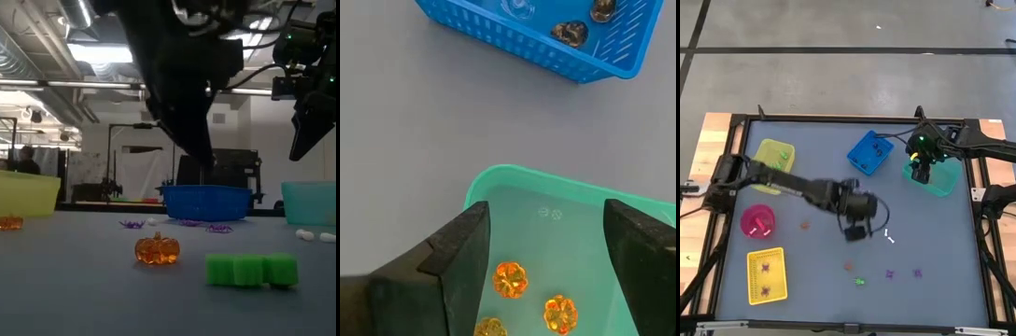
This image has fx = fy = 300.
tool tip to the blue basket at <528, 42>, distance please 11.7 centimeters.
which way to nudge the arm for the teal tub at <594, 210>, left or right Right.
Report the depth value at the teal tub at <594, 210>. 21.8 centimeters.
